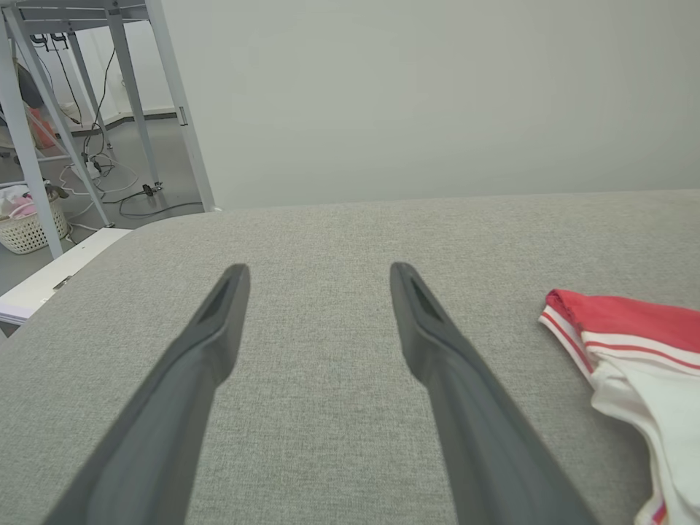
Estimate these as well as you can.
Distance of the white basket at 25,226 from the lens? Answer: About 1.068 meters.
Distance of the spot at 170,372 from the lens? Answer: About 0.066 meters.
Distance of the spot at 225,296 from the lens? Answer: About 0.089 meters.
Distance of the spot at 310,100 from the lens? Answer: About 0.613 meters.
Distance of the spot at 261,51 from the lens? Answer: About 0.569 meters.
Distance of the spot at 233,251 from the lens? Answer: About 0.373 meters.
